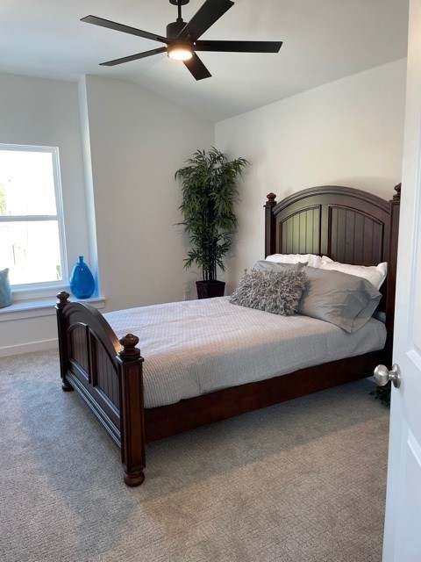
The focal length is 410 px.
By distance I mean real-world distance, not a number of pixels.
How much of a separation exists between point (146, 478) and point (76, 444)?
595 millimetres

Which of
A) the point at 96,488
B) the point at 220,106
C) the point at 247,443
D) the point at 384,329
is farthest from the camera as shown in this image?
the point at 220,106

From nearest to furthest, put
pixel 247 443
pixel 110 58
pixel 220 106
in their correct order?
1. pixel 247 443
2. pixel 110 58
3. pixel 220 106

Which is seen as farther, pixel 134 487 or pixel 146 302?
pixel 146 302

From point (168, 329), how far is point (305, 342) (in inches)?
36.5

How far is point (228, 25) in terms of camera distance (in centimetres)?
310

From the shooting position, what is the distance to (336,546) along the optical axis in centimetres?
175

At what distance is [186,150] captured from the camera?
16.4 feet

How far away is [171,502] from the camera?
2.03 m

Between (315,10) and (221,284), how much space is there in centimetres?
289

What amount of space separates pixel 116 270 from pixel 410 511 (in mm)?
4051

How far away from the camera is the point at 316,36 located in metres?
3.02

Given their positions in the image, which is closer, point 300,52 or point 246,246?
point 300,52

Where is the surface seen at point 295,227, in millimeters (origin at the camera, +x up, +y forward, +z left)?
(516, 3986, -822)

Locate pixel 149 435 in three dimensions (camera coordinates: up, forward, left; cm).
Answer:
(-84, 223, 33)

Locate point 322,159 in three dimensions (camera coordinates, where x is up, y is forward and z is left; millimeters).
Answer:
(1112, 3756, -1024)

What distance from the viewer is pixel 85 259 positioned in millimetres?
4887

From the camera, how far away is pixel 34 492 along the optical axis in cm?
213

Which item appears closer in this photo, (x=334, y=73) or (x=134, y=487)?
(x=134, y=487)

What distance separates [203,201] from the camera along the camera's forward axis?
4699 mm

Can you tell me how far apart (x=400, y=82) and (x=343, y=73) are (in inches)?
21.2

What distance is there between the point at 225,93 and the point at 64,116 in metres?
1.78

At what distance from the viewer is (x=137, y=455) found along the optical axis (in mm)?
2146
